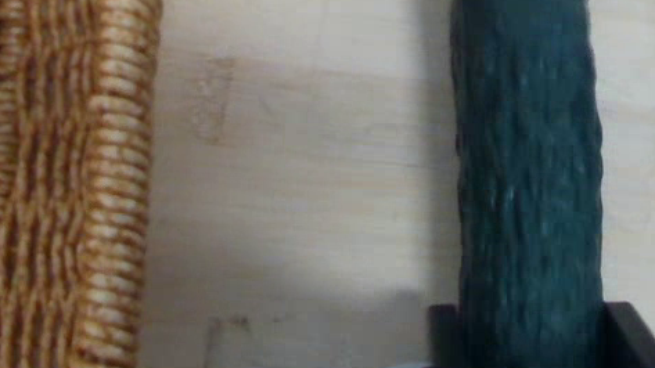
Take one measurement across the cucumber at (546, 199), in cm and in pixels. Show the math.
Real span ≈ 3.1 cm
Edges: (458, 202), (599, 198)
Span in pixels = √((599 − 458)² + (202 − 198)²) = 141 px
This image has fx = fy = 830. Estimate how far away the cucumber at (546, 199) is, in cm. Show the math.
Depth = focal length × real span ÷ span in pixels = 830 × 3.1 ÷ 141 = 18.2 cm
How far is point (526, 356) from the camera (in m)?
0.175
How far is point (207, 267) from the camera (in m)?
0.217
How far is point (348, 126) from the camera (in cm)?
22.5
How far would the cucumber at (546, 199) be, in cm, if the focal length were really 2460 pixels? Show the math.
Depth = focal length × real span ÷ span in pixels = 2460 × 3.1 ÷ 141 = 54.1 cm
